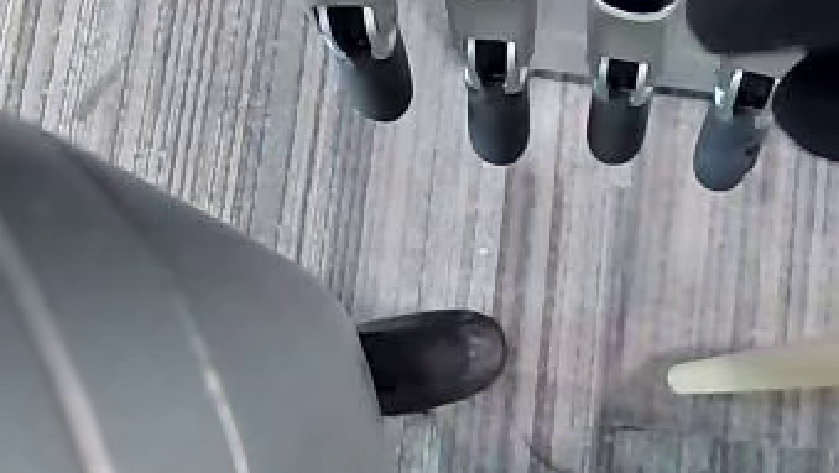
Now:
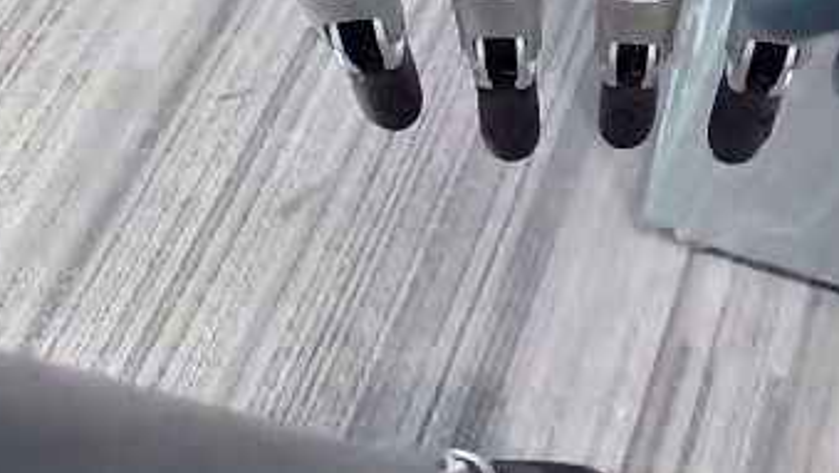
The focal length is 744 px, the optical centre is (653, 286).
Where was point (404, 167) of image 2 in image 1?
[197, 39]
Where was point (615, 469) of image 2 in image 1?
[487, 305]
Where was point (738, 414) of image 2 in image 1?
[594, 233]
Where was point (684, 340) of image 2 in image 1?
[528, 171]
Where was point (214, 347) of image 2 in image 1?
hidden
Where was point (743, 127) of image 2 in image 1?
moved
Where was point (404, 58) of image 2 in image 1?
on the gripper
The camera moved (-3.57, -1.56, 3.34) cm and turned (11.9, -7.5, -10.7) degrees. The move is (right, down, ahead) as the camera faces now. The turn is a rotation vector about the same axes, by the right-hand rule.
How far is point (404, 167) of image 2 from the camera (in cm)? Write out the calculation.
Same point in image 1: (197, 39)
Lens distortion: small
Without the rotation = (197, 39) rotated by (-11.9, 7.5, 10.7) degrees = (374, 149)
Parallax in x = 374 - 404 = -30 px
Pixels from centre = 374 - 653 = -279 px
Depth = (focal length * move right - pixels from centre * move ahead) / parallax = (744 * (-3.57) - (-279) * 3.34) / (-30) = (-2656.08 - (-931.86)) / (-30) = -1724.22 / (-30) = 57.5 cm
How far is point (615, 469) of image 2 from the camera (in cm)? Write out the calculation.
Same point in image 1: (487, 305)
Lens distortion: small
Without the rotation = (487, 305) rotated by (-11.9, 7.5, 10.7) degrees = (569, 437)
Parallax in x = 569 - 615 = -46 px
Pixels from centre = 569 - 653 = -84 px
Depth = (focal length * move right - pixels from centre * move ahead) / parallax = (744 * (-3.57) - (-84) * 3.34) / (-46) = (-2656.08 - (-280.56)) / (-46) = -2375.52 / (-46) = 51.6 cm
